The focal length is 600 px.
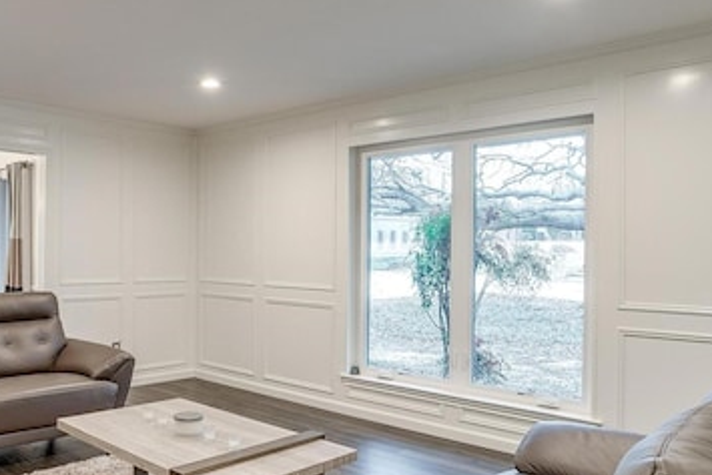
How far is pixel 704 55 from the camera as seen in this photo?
360 centimetres

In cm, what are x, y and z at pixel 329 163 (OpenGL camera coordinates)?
(-24, 61, -501)

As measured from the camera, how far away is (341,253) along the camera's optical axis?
491 cm

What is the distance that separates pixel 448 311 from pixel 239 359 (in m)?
2.13

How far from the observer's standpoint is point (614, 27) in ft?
11.7

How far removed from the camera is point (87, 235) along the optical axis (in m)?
5.07

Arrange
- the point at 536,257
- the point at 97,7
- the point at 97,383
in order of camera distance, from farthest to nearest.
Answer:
the point at 536,257, the point at 97,383, the point at 97,7

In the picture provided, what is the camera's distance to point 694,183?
11.8ft

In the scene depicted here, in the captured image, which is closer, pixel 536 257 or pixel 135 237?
pixel 536 257

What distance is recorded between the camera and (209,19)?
3.11 m

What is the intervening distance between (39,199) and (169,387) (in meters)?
2.08

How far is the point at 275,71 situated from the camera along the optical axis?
13.4 ft

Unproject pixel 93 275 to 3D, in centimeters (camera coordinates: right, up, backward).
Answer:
(-237, -34, -510)

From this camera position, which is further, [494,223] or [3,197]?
[3,197]

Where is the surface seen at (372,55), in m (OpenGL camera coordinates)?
(0.07, 1.12, -3.83)

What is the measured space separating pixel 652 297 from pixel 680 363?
1.23ft

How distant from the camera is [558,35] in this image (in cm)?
364

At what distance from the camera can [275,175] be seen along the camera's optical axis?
210 inches

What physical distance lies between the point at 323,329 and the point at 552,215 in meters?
1.94

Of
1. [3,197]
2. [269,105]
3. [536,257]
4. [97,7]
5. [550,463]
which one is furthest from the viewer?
[3,197]

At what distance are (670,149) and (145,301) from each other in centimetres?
427

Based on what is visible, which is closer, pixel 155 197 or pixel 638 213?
pixel 638 213

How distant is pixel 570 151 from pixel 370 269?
1682 millimetres
